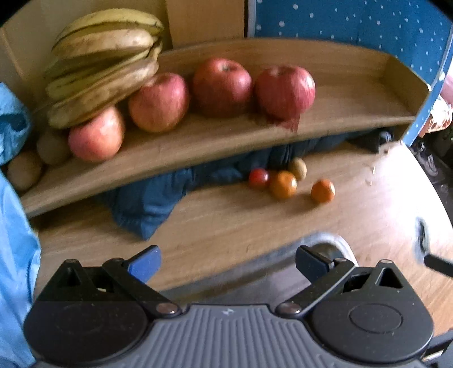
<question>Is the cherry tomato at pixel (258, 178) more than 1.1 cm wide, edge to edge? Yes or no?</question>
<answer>yes</answer>
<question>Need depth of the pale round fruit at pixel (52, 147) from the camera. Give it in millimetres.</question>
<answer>177 mm</answer>
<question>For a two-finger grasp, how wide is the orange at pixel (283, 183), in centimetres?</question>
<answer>3.2 cm</answer>
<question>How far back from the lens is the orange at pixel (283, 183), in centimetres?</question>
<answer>23.3 cm</answer>
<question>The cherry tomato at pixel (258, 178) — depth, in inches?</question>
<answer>9.6 in</answer>
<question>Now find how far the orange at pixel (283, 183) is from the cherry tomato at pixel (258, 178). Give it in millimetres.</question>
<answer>31 mm</answer>
